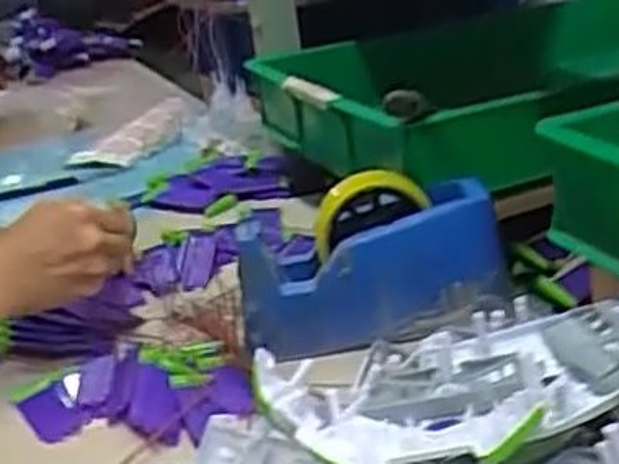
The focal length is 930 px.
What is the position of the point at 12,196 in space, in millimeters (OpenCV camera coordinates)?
(-371, -44, 1200)

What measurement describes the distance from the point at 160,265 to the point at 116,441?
27.4 centimetres

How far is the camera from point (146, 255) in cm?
92.0

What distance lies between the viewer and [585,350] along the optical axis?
0.450 m

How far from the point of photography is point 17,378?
72.1 centimetres

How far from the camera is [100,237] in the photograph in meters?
0.709

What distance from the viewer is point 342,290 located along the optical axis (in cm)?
67.5

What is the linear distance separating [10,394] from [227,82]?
0.715 m

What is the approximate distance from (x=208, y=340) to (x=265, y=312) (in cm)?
8.7

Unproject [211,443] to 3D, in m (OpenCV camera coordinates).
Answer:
(-0.052, 0.113, 0.499)

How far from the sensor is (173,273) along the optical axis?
855 mm

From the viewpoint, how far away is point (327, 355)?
0.687m

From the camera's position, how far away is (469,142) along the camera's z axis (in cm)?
74.7

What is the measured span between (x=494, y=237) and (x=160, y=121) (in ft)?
2.939

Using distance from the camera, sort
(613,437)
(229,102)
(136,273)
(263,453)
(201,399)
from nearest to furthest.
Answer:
1. (613,437)
2. (263,453)
3. (201,399)
4. (136,273)
5. (229,102)

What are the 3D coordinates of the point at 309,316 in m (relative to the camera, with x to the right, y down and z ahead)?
(0.000, 0.062, 0.684)

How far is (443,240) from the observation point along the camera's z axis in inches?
26.47

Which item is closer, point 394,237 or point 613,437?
point 613,437

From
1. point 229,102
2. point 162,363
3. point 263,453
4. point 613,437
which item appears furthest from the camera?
point 229,102

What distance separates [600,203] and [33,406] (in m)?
0.418

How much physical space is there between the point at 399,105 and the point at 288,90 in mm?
239

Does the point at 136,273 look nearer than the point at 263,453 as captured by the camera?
No

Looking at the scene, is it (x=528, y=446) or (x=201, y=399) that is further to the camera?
(x=201, y=399)
